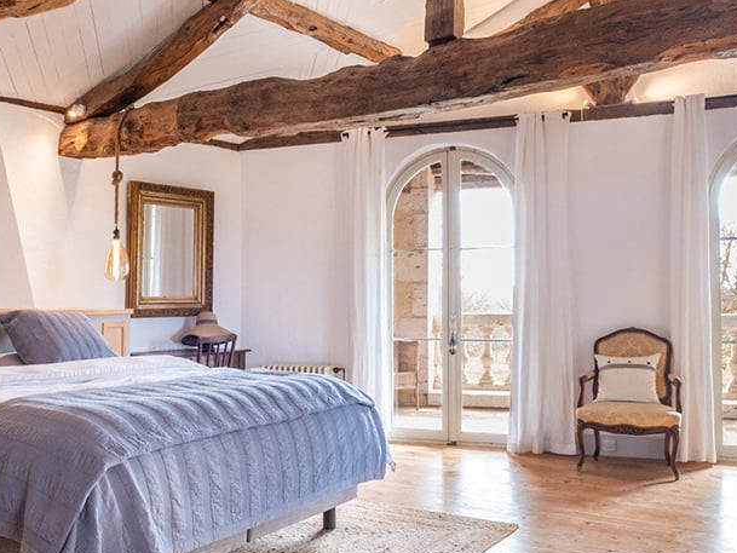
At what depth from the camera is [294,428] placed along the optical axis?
12.0ft

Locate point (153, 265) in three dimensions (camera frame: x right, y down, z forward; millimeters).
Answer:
(-1774, -86, 6755)

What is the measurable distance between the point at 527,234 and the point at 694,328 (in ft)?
4.39

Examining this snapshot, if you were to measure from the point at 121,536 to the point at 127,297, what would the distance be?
13.3 ft

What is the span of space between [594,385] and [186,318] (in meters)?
3.28

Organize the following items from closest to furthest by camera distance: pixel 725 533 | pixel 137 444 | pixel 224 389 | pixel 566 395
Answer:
pixel 137 444
pixel 224 389
pixel 725 533
pixel 566 395

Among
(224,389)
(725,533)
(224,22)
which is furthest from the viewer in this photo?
(224,22)

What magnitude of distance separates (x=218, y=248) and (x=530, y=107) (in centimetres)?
285

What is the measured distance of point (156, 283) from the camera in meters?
6.78

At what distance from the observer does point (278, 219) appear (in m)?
7.71

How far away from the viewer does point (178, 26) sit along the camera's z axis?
227 inches

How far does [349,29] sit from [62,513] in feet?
16.4

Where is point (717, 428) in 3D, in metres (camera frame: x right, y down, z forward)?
(2.42, 1.10, 6.46)

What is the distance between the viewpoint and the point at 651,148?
6.74 metres

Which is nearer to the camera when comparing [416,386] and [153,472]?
[153,472]

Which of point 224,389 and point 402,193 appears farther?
point 402,193

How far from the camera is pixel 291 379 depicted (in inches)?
158

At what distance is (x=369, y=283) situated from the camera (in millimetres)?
7178

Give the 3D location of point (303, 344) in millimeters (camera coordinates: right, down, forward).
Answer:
(-620, 615, 7587)

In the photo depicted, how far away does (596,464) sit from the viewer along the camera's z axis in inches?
249

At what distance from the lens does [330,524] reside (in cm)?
431

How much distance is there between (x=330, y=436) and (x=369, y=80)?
195cm

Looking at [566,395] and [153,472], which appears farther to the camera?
[566,395]
